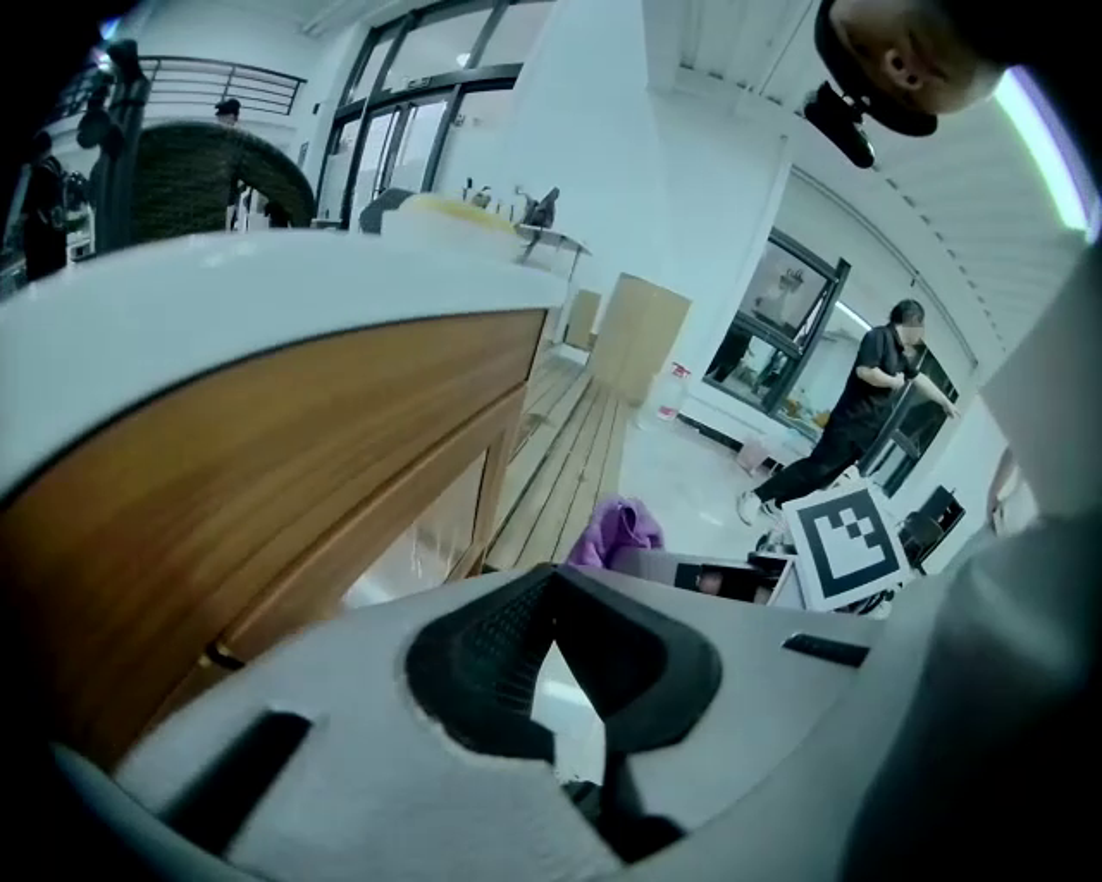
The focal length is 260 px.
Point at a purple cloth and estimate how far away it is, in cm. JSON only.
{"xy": [622, 522], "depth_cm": 18.4}
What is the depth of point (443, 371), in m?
0.120
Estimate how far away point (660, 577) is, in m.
0.148
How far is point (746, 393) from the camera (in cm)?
218.3
